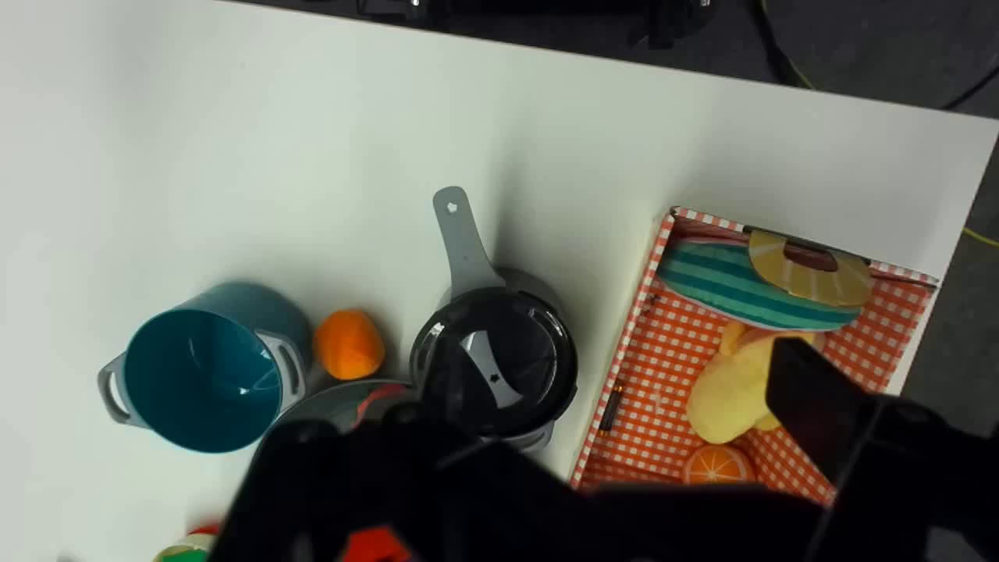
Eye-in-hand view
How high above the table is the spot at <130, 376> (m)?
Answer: Its height is 0.077 m.
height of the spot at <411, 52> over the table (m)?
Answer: It's 0.000 m up.
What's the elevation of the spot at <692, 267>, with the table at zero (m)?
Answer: It's 0.074 m up.
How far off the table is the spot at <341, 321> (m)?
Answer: Its height is 0.030 m.
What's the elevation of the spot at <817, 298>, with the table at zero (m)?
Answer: It's 0.124 m up.
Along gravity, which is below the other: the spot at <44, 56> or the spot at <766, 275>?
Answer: It's the spot at <44, 56>.
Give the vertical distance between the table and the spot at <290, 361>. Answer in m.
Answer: It's 0.080 m up.
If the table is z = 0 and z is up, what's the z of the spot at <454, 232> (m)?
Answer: It's 0.072 m up.
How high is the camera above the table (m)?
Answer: It's 0.447 m up.
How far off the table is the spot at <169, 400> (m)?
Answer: It's 0.054 m up.
